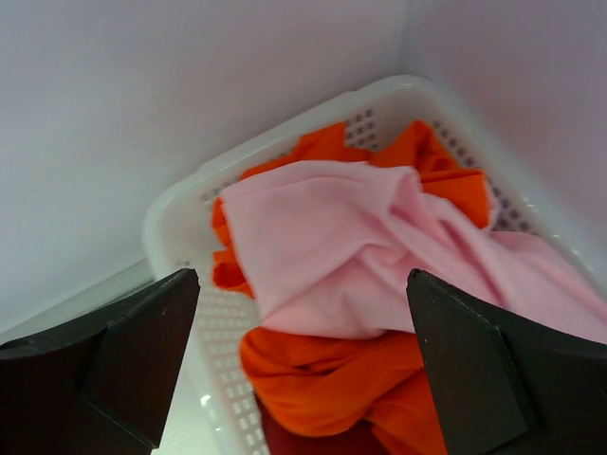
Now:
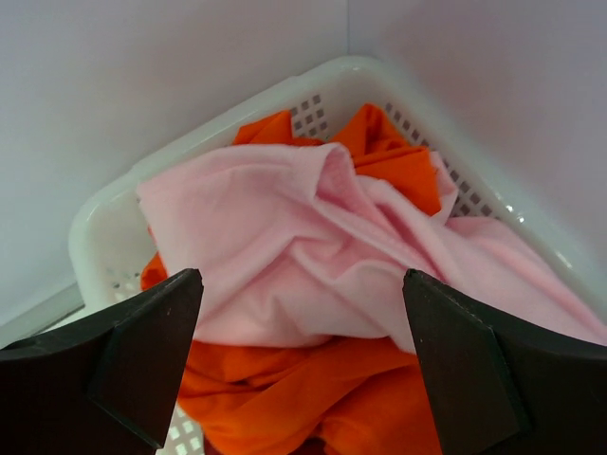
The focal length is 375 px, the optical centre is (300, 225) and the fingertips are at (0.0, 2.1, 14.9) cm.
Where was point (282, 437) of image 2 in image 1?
[338, 417]
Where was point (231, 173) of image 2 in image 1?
[309, 185]
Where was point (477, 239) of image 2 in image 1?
[523, 254]
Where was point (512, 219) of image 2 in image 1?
[550, 236]
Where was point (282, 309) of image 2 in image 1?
[348, 305]
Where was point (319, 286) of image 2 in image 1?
[384, 287]
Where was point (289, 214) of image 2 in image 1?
[361, 224]
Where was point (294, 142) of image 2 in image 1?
[354, 155]
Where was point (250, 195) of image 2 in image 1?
[326, 205]
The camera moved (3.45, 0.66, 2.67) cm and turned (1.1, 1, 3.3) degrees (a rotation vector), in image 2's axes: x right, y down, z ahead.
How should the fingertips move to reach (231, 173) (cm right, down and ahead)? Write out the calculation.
In image 1: (309, 185)
Lens distortion: small
Corrected for the turn = (309, 185) rotated by (-1.1, -1, -3.3) degrees = (300, 192)
Disparity in x = 300 - 231 = 69 px
Pixels from centre = 300 - 300 = 0 px
Depth = (focal length × move right - pixels from centre × move ahead) / disparity = (375 × 3.45 - 0 × 2.67) / 69 = (1293.75 - 0) / 69 = 1293.75 / 69 = 18.8 cm
Right of the camera = (x - centre x) × depth / focal length = (231 - 300) × 18.8 / 375 = -3.5 cm
Down from the camera = (y - centre y) × depth / focal length = (173 - 225) × 18.8 / 375 = -2.6 cm
Offset = (right, down, depth) - fingertips = (-3.5, -2.6, 18.8) - (0.0, 2.1, 14.9) = (-3.5, -4.7, 3.9) cm
Between the fingers? no
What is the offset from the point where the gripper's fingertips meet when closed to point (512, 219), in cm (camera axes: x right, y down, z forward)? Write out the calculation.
In image 1: (550, 236)
Lens distortion: small
Corrected for the turn = (550, 236) rotated by (-1.1, -1, -3.3) degrees = (541, 229)
Disparity in x = 541 - 512 = 29 px
Pixels from centre = 541 - 300 = 241 px
Depth = (focal length × move right - pixels from centre × move ahead) / disparity = (375 × 3.45 - 241 × 2.67) / 29 = (1293.75 - 643.47) / 29 = 650.28 / 29 = 22.4 cm
Right of the camera ≈ 12.9 cm
Down from the camera ≈ -0.4 cm
Offset = (right, down, depth) - fingertips = (12.9, -0.4, 22.4) - (0.0, 2.1, 14.9) = (12.9, -2.5, 7.5) cm
Between the fingers? no
